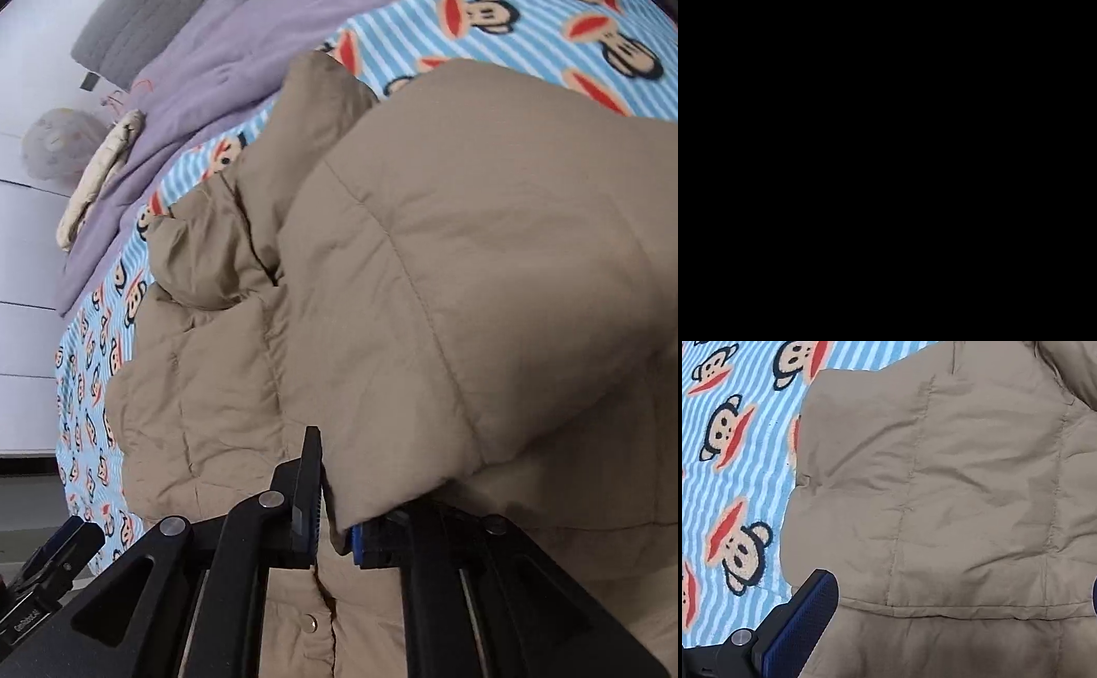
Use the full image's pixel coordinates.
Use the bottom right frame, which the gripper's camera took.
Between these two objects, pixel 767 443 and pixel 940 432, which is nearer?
pixel 940 432

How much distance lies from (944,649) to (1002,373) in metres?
0.204

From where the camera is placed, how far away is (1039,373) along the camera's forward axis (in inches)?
7.89

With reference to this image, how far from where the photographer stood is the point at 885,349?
267mm

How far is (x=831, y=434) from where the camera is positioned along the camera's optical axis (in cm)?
21.8

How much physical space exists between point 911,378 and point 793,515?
0.429 ft

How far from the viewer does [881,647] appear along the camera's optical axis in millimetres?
190

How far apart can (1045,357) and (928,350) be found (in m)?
0.099

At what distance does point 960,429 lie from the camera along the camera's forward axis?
0.194m

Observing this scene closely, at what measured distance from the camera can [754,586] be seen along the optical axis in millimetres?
245

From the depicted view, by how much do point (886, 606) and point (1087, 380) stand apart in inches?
8.88

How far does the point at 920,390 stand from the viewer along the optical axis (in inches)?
8.04

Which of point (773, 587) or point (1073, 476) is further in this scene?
point (773, 587)

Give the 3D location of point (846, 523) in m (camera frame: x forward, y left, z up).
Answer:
(0.207, 0.029, -0.009)

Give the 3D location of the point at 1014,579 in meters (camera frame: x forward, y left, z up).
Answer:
(0.176, -0.076, -0.045)

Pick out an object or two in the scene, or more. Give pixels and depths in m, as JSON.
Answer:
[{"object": "jacket", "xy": [986, 468], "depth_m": 0.188}]

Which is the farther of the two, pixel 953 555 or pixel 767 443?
pixel 767 443

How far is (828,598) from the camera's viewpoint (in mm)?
107
